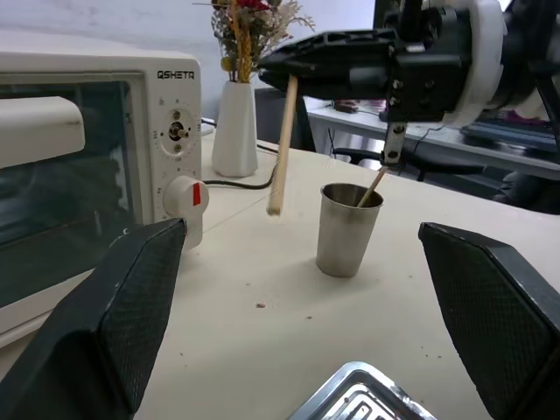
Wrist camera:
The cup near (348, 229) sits 33.6 centimetres from the camera.
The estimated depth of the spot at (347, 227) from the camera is 33.5 centimetres.
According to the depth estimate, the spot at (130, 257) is 7.0 centimetres from the camera.
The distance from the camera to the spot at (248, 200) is 52.6 centimetres.
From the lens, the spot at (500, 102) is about 18.4 centimetres away.
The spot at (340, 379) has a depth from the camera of 24.5 centimetres.
